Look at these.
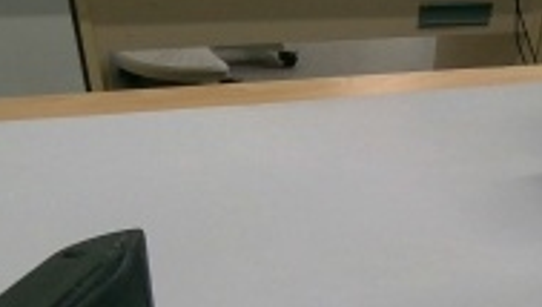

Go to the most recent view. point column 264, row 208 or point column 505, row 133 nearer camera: point column 264, row 208
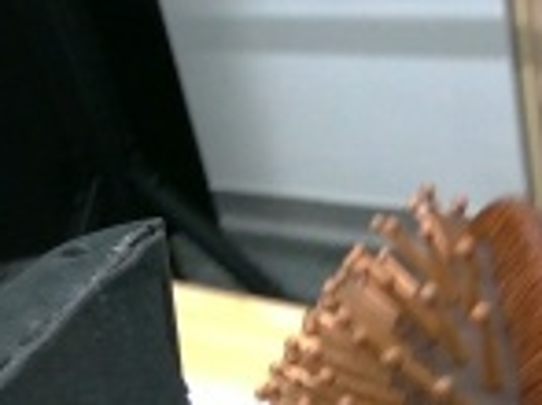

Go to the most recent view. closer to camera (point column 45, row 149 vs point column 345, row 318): point column 345, row 318
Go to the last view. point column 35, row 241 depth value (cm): 168.2
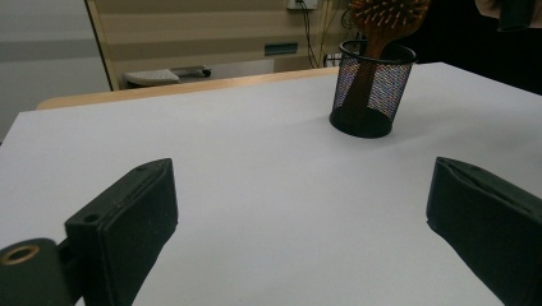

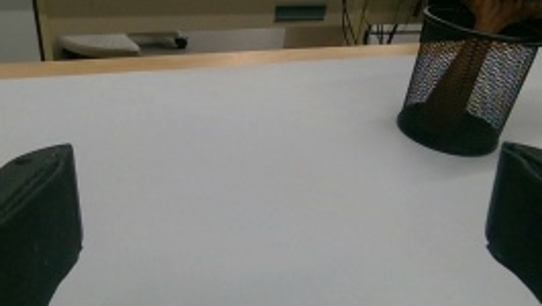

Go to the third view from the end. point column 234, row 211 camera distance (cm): 191.5
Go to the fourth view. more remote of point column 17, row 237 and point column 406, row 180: point column 406, row 180
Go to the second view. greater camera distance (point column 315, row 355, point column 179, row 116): point column 179, row 116
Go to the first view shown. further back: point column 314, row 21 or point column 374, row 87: point column 314, row 21
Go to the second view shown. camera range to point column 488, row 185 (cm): 150.0
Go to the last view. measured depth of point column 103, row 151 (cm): 31.1
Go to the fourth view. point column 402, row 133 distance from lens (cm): 38.7
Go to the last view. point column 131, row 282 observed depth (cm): 21.8
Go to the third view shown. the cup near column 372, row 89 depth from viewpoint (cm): 31.4
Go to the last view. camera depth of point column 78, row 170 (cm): 28.9
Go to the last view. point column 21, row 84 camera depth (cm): 38.4
